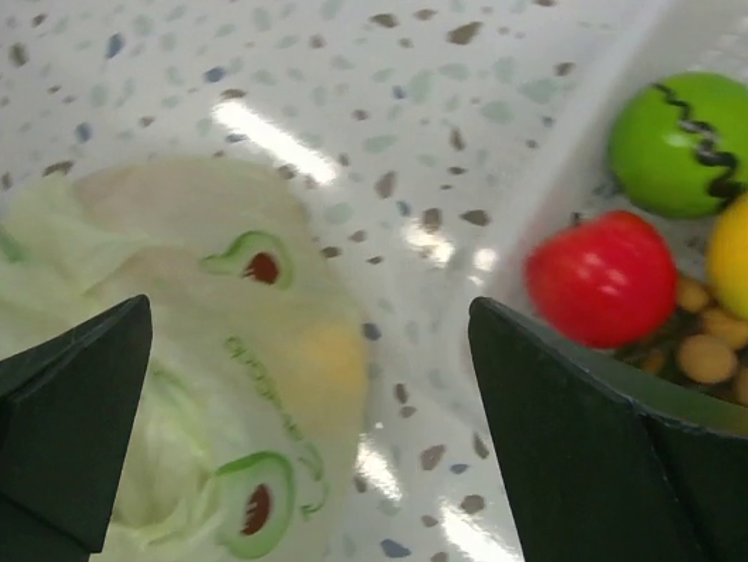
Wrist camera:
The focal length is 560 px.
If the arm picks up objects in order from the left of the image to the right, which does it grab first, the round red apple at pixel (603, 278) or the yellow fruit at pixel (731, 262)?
the round red apple

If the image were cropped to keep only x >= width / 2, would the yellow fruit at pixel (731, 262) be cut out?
no

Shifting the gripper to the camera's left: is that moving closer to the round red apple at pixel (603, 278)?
no

